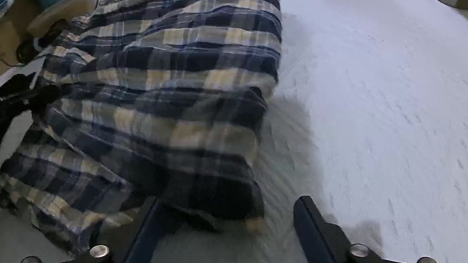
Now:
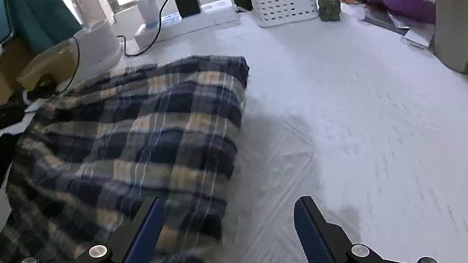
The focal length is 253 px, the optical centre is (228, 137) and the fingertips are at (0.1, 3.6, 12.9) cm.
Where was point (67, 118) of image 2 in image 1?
[104, 23]
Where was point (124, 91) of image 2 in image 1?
out of view
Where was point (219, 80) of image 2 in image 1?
out of view
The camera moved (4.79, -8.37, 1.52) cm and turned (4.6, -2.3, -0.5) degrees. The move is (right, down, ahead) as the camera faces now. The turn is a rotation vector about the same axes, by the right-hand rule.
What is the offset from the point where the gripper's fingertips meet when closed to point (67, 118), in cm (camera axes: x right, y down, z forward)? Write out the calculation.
Same point in image 1: (104, 23)
Lens distortion: too large to triangulate
Depth: about 21.7 cm
Right of the camera: about -16.2 cm
Down from the camera: about -1.8 cm
Offset = (right, down, depth) - fingertips = (-16.2, -1.8, 21.7) - (0.1, 3.6, 12.9) = (-16.3, -5.4, 8.8) cm
If I closed now, would that point be between the fingertips? no
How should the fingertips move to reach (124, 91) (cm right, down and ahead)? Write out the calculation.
Same point in image 1: out of view, so can't triangulate
Depth: about 21.2 cm
Right of the camera: about -9.4 cm
Down from the camera: about -4.1 cm
Offset = (right, down, depth) - fingertips = (-9.4, -4.1, 21.2) - (0.1, 3.6, 12.9) = (-9.5, -7.7, 8.3) cm
If I closed now, would that point be between the fingertips? no
